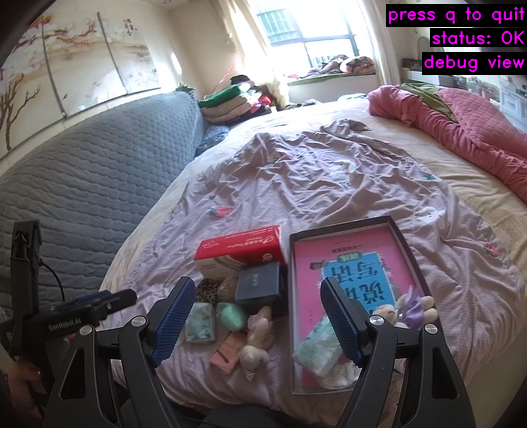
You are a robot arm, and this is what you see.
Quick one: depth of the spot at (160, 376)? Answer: It's roughly 272 mm from the lens.
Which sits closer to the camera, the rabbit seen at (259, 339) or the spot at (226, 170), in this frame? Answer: The rabbit seen at (259, 339) sits closer.
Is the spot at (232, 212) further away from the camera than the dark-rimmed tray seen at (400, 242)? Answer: Yes.
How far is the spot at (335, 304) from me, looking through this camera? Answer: The camera is 91 mm from the spot at (335, 304).
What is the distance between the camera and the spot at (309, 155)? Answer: The spot at (309, 155) sits about 737 mm away.
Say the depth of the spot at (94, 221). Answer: It's 572 mm away.
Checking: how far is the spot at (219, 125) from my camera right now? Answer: It's about 1740 mm away.
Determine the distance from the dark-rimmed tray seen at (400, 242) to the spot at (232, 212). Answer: About 462 mm apart.
